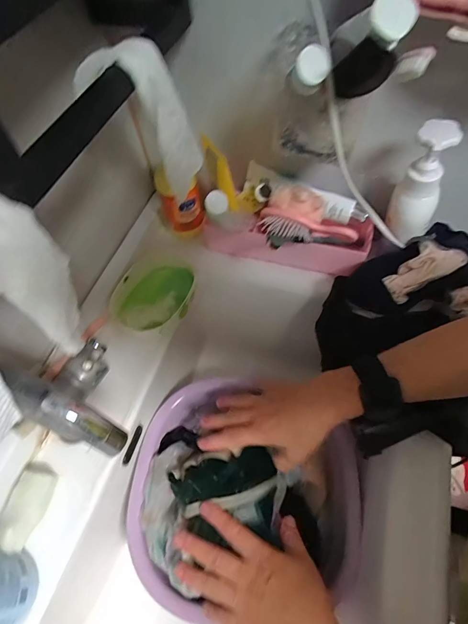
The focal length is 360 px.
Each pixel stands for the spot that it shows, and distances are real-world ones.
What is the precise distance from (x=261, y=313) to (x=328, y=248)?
0.155 meters

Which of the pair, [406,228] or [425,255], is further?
[406,228]

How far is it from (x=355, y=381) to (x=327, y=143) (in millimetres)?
255

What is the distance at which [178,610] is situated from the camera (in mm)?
387

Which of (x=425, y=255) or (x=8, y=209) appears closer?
(x=8, y=209)

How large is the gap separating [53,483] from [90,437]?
0.662 ft

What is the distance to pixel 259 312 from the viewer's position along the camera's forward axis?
58.4 centimetres

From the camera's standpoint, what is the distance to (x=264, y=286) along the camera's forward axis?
55.4 cm

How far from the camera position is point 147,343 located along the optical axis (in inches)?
19.17

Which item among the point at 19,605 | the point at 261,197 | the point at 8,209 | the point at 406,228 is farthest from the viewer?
the point at 261,197

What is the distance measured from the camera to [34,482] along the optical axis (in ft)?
1.296

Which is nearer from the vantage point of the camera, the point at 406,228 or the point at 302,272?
the point at 406,228

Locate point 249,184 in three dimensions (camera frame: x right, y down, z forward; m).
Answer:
(0.022, -0.189, 0.532)

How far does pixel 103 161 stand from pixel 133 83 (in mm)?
209

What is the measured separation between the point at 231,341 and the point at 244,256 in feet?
0.504

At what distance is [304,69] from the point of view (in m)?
0.299

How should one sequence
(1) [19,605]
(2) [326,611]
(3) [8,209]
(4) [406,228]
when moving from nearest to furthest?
(3) [8,209] < (2) [326,611] < (1) [19,605] < (4) [406,228]

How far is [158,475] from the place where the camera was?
0.452 m

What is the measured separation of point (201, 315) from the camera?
24.35 inches

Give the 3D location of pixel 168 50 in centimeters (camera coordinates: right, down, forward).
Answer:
(-7.6, -30.2, 41.3)

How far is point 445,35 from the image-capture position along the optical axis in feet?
0.983

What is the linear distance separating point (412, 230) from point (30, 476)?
538 mm

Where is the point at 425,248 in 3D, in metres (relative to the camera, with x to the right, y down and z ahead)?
(0.223, -0.074, 0.417)
